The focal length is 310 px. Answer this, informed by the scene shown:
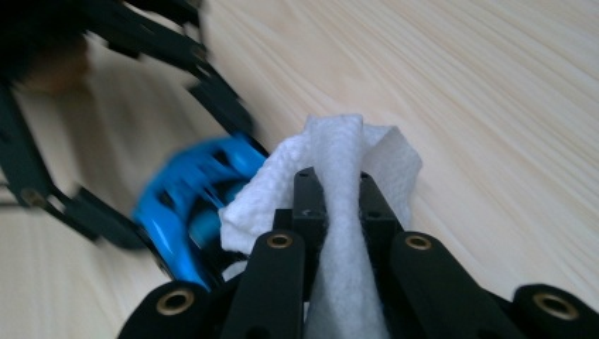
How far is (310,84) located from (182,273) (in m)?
0.132

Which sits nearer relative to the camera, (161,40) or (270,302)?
(270,302)

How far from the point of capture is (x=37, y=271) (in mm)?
147

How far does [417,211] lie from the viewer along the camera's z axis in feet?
0.488

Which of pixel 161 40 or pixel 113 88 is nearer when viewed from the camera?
pixel 161 40

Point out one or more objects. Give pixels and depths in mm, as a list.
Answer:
- folded white wipe (332, 163): 93 mm

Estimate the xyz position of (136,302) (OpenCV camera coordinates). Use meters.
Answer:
(-0.073, 0.060, 0.137)

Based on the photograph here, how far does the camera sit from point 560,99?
176 mm

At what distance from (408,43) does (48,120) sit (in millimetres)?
241

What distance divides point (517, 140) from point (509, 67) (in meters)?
0.056

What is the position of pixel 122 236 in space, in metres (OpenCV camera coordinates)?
(-0.073, 0.028, 0.126)

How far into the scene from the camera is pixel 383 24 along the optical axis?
0.219 m

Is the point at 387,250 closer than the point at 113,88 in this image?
Yes

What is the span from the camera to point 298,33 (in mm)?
220

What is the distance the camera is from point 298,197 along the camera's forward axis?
8.4 cm

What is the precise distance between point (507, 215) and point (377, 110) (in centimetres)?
8.5

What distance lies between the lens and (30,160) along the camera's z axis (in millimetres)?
110

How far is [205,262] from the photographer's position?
11.2 cm
